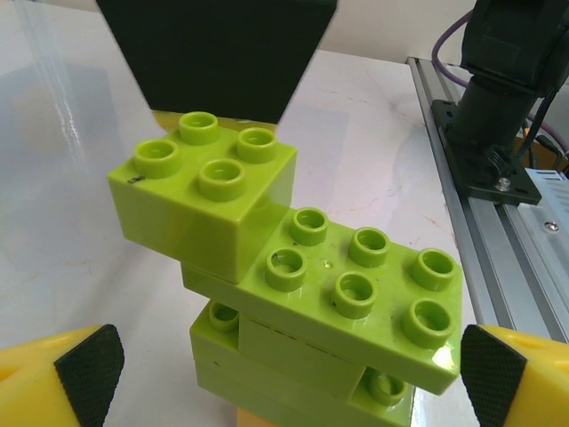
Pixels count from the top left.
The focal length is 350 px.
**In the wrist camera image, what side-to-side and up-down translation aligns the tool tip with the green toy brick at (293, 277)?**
right 0.0 centimeters, up 2.7 centimeters

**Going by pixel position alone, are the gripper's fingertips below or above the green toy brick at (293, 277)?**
below

